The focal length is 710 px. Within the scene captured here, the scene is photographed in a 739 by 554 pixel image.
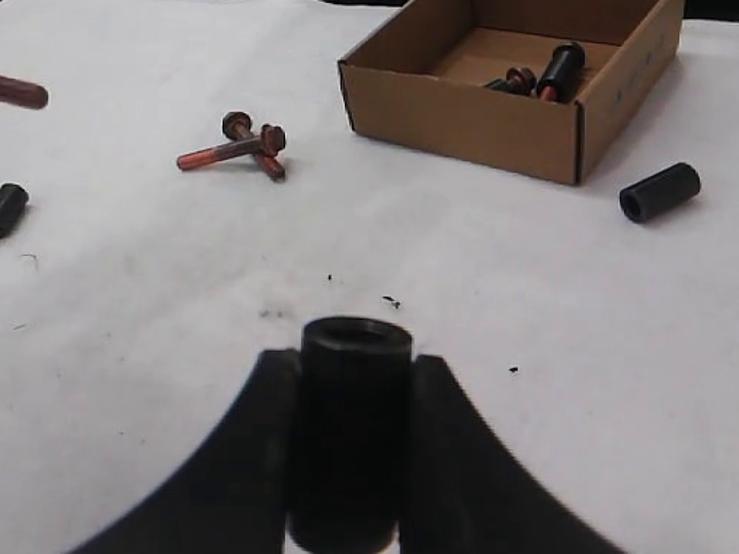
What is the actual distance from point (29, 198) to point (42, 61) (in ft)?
0.734

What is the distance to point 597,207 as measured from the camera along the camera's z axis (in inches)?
13.99

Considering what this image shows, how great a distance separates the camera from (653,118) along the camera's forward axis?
402 mm

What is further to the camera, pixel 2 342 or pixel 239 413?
pixel 2 342

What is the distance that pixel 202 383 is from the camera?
1.037 feet

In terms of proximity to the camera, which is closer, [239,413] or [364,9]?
[239,413]

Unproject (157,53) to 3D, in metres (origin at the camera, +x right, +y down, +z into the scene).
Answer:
(-0.177, -0.187, 0.577)

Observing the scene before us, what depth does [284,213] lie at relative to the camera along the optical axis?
15.50 inches

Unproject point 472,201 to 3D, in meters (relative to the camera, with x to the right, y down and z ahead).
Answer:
(0.054, -0.040, 0.374)

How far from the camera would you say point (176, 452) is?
0.292 metres

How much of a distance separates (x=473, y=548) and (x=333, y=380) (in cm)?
4.1

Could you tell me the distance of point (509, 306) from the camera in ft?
1.044

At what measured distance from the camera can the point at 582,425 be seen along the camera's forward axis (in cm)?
27.2

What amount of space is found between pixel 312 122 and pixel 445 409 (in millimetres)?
382

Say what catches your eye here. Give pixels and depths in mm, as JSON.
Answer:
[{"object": "held sleeve", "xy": [348, 468], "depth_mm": 108}]

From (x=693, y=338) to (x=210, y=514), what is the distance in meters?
0.261

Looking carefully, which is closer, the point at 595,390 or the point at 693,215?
the point at 595,390

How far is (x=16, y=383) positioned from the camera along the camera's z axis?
335mm
